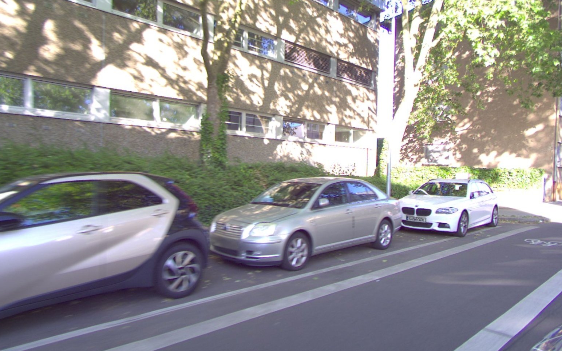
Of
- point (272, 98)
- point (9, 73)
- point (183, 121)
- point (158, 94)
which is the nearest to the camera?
point (9, 73)

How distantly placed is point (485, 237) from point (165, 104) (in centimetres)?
1228

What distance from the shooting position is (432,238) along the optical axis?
368 inches

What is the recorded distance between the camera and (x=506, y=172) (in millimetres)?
18915

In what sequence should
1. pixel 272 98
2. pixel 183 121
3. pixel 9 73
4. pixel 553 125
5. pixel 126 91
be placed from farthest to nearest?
pixel 553 125
pixel 272 98
pixel 183 121
pixel 126 91
pixel 9 73

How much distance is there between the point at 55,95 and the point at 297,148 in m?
11.4

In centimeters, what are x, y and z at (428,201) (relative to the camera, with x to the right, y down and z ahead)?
(389, 66, 992)

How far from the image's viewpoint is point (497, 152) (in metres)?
23.9

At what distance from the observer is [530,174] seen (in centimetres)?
1834

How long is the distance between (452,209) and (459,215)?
8.2 inches

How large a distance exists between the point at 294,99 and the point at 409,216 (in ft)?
34.9

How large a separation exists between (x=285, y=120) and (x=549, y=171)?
15.3 meters

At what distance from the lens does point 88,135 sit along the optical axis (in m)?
11.9

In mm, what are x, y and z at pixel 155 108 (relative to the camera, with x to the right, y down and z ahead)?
(-6005, -3066, 16819)

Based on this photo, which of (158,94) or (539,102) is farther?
(539,102)

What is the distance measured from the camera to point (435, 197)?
10210mm

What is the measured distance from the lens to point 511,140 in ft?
76.6

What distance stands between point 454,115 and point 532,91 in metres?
4.40

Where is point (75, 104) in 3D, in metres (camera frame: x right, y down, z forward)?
(-8.25, -2.75, 13.88)

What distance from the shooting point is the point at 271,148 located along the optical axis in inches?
705

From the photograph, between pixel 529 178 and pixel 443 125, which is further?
pixel 443 125

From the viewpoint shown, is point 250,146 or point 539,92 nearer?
point 250,146

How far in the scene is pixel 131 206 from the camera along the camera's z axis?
13.7ft
